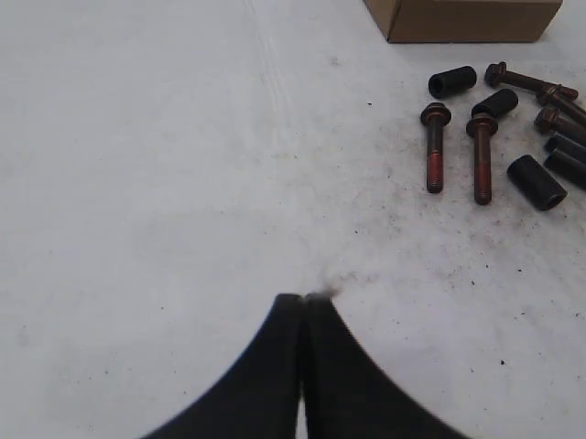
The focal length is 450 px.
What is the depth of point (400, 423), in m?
0.063
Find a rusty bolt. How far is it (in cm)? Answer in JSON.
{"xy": [497, 73], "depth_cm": 35.9}
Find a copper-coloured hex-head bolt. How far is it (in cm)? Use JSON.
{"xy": [550, 95], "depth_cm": 35.0}
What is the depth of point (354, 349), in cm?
8.7
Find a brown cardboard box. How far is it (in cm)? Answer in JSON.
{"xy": [406, 20], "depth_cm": 37.6}
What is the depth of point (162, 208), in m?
0.247
